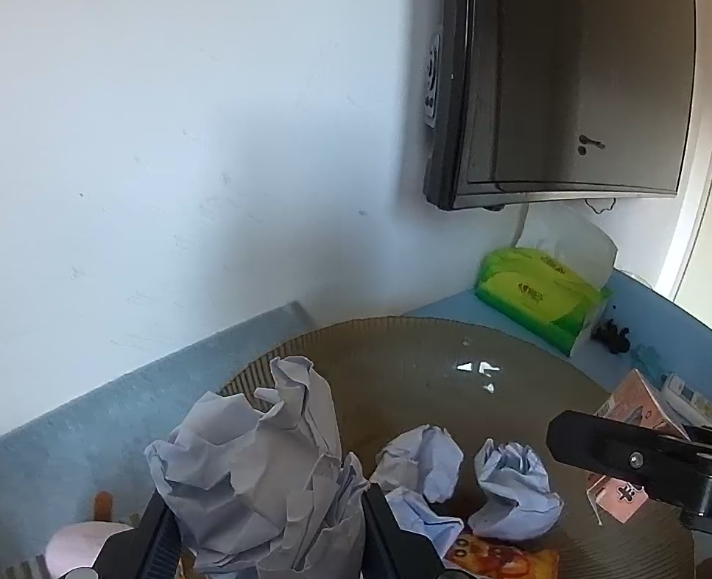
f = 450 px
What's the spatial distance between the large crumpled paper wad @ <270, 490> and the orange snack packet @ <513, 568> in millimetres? 171
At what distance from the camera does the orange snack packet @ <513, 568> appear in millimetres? 184
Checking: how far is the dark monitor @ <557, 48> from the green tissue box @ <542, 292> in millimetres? 256
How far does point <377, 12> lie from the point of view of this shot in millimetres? 275
